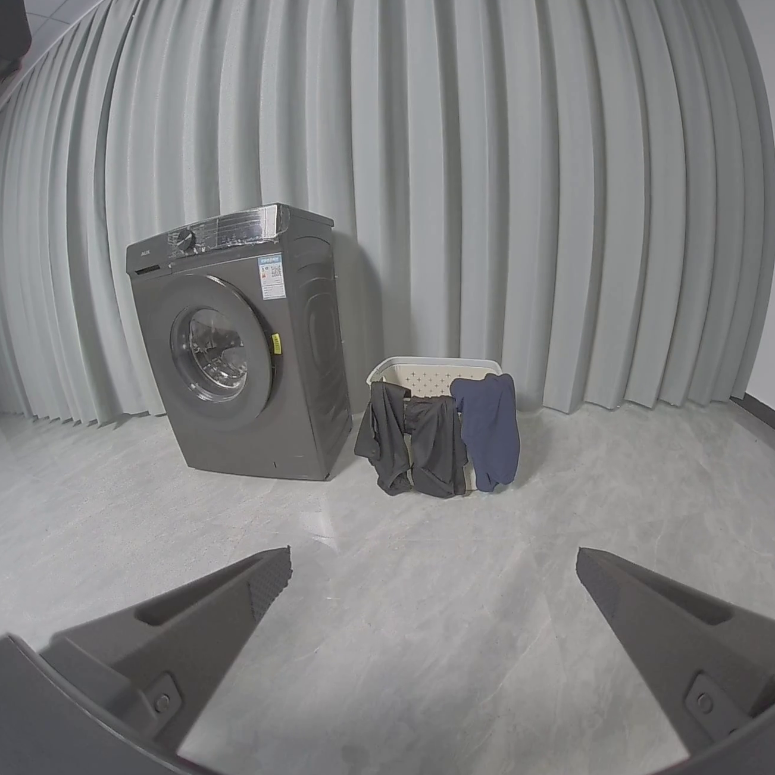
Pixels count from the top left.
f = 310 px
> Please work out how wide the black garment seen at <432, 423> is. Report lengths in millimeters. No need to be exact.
298 mm
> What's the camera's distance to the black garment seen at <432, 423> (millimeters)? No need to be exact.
817 mm
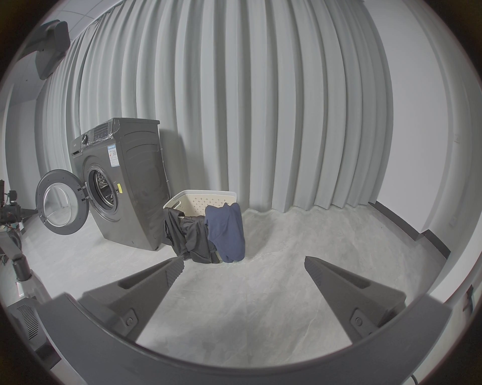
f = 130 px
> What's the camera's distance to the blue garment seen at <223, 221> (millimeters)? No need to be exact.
560 mm
